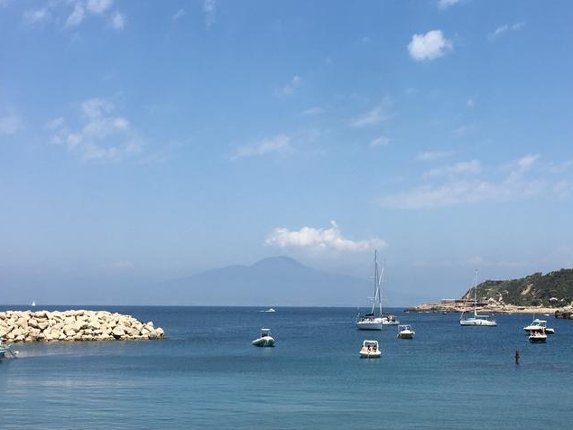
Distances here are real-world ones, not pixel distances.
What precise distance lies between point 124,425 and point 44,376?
75.8 ft

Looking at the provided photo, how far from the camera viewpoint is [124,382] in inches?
1893

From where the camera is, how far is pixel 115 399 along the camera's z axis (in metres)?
39.5

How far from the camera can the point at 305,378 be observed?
50.8 meters

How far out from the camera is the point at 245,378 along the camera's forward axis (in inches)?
2018

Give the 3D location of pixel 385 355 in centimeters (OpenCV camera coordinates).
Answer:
(1027, 1456, 7362)

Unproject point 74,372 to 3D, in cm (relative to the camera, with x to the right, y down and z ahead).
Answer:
(-1545, 1167, 5420)

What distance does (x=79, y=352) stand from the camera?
7291 cm

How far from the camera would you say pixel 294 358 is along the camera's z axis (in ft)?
230

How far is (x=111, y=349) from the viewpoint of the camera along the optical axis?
258 feet

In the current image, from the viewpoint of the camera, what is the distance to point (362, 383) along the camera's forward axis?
1872 inches

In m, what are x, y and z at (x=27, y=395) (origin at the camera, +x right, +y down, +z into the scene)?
(-14.51, 10.24, 41.79)

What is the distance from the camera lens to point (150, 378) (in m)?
51.1
